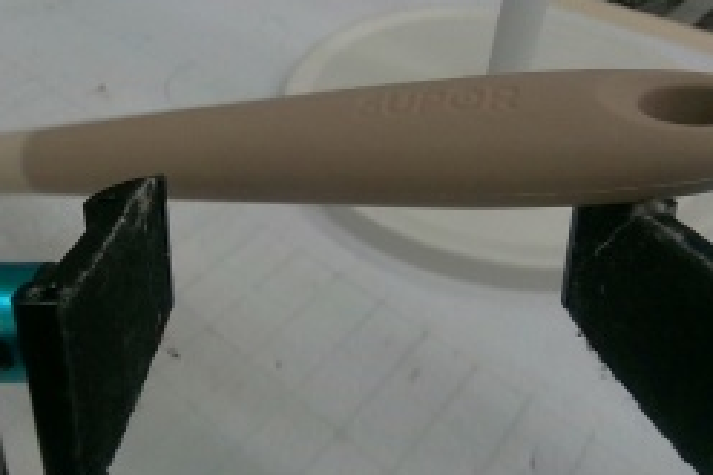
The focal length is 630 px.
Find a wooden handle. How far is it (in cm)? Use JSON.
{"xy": [562, 139], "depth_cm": 7.0}
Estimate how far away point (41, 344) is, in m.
0.068
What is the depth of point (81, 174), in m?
0.116
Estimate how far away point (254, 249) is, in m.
0.245
